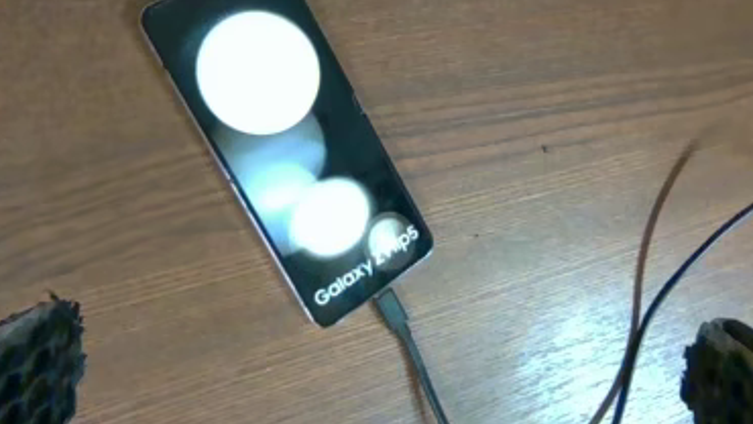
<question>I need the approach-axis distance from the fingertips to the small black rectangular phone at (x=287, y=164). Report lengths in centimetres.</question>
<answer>19.2 centimetres</answer>
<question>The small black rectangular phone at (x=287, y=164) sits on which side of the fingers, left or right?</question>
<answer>Left</answer>
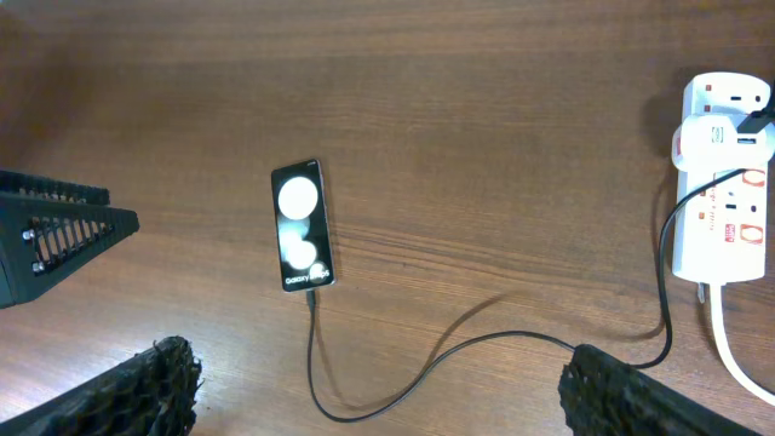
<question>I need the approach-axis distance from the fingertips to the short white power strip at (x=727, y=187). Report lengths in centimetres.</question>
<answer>27.5 centimetres</answer>
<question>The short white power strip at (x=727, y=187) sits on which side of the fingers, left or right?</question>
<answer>Right</answer>
